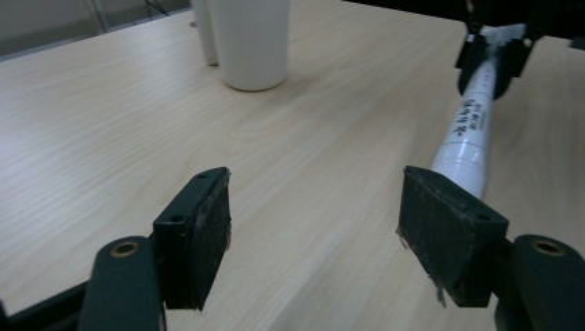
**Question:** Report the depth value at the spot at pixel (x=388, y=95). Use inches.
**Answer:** roughly 11.8 in

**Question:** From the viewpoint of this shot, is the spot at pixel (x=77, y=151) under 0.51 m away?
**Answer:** yep

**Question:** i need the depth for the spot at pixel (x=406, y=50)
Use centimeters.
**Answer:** roughly 39.1 cm

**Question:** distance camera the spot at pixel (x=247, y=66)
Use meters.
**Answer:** roughly 0.281 m

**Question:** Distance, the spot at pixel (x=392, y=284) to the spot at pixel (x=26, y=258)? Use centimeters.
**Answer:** roughly 19.7 cm

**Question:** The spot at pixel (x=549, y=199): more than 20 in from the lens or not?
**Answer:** nope

